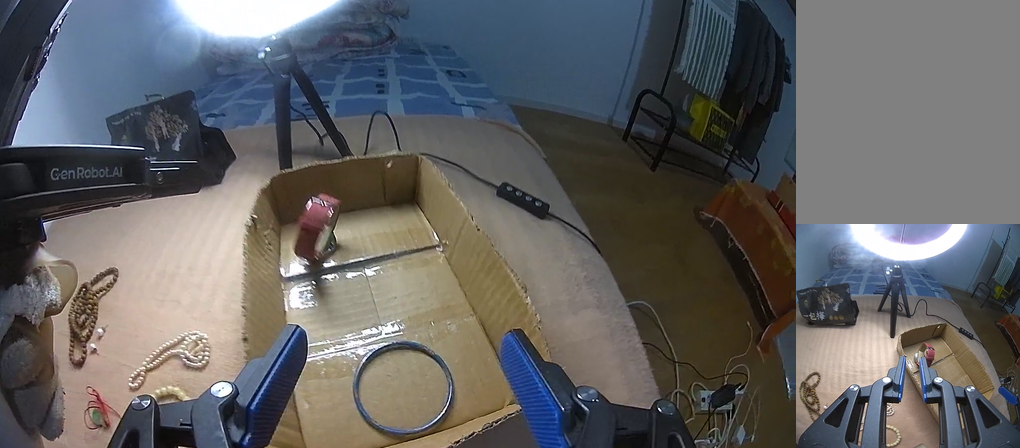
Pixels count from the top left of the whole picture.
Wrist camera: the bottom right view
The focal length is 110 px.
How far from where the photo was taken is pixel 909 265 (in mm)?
979

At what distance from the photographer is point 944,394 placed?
0.202ft

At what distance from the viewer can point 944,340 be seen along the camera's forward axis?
0.338 metres

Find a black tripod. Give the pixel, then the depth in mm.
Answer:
(894, 307), 285 mm

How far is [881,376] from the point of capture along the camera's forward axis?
0.241 metres

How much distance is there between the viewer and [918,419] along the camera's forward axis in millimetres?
185

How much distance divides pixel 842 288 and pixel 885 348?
20.7 centimetres

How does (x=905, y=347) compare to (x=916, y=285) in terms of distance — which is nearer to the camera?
(x=905, y=347)

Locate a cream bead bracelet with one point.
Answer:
(894, 435)

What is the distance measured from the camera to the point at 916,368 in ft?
0.859

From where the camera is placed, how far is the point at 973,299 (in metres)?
1.581

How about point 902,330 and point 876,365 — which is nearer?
point 876,365

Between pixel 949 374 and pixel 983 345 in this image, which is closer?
pixel 949 374

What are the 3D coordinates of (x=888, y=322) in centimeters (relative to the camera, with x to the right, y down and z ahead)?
(-6.8, -4.6, 35.9)

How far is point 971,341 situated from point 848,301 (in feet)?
1.513

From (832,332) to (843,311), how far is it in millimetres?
86

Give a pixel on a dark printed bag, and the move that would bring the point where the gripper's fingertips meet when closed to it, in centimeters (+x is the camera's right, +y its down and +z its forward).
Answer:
(825, 305), offset (-26.1, -12.2, 11.1)

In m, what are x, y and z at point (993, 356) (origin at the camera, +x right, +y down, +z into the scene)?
(0.878, 0.221, 0.817)

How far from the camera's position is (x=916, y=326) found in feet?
1.240

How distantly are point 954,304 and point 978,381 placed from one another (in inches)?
17.59
